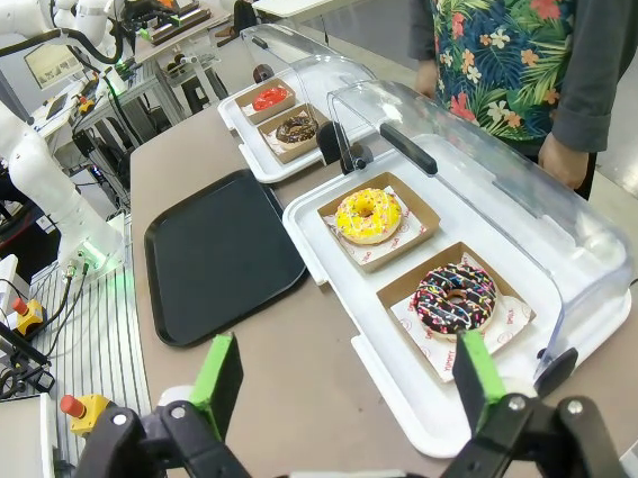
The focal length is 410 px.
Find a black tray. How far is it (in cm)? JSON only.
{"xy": [222, 255], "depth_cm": 65.3}
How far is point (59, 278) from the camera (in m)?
1.003
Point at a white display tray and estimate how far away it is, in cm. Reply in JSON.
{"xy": [427, 409], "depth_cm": 38.3}
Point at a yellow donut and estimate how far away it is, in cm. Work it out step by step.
Pixel: (369, 214)
Opposite edges: (335, 217), (401, 217)
Span in pixels = 401 - 335 = 66 px
Physical span ≈ 9.4 cm
Depth = focal length · physical span / span in pixels = 410 · 9.4 / 66 = 58.4 cm
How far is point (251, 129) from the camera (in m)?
0.907
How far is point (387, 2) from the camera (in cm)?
402.2
